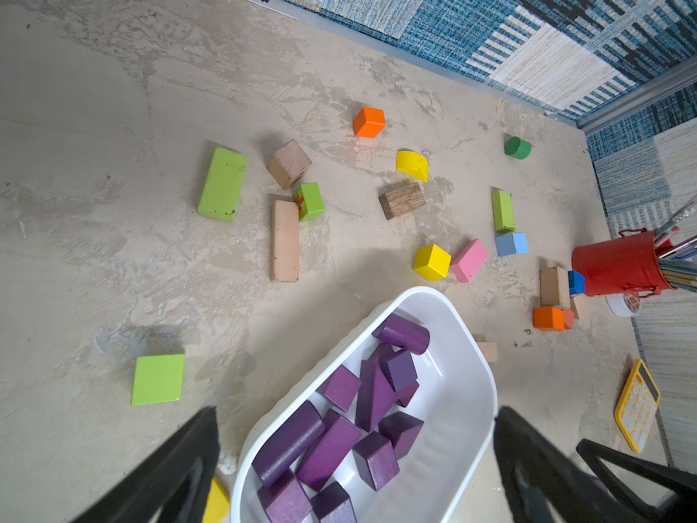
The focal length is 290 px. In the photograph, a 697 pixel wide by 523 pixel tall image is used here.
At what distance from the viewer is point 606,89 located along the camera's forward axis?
0.59 metres

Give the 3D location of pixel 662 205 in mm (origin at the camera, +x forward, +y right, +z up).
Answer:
(578, 649, 108)

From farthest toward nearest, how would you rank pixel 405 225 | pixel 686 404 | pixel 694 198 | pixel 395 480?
pixel 686 404, pixel 694 198, pixel 405 225, pixel 395 480

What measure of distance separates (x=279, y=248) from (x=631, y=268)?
537 millimetres

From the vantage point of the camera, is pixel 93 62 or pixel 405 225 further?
pixel 405 225

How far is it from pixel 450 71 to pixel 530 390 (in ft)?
1.58

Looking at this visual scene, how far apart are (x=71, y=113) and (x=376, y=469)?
14.82 inches

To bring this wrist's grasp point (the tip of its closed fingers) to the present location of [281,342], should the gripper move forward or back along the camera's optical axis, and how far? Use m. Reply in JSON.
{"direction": "forward", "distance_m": 0.180}

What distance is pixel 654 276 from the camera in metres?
0.42

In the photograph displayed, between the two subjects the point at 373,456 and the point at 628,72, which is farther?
the point at 628,72

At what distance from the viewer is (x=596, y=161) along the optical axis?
2.209 ft

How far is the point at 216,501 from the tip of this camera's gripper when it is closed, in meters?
0.20

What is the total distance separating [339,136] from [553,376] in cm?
45.4

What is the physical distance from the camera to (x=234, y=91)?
30.1cm

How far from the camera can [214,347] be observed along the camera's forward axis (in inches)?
9.97

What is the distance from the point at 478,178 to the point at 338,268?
0.28 meters

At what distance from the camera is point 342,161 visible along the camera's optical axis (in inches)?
13.49

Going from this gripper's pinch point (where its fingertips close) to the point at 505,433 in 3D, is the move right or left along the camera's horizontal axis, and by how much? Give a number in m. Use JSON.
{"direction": "right", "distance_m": 0.044}

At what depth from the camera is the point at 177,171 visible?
26.5 cm

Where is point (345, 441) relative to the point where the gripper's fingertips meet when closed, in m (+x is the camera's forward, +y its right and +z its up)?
(0.169, -0.005, -0.102)

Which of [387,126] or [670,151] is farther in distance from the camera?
[670,151]

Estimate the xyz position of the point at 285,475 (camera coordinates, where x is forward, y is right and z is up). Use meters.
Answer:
(0.237, -0.049, -0.158)

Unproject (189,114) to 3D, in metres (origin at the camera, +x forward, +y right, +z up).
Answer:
(0.278, -0.149, 0.130)

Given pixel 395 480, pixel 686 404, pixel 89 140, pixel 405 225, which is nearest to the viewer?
pixel 89 140

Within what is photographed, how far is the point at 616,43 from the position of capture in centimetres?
48.5

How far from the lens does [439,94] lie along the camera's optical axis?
44.3 centimetres

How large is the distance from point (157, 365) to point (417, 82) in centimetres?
45.0
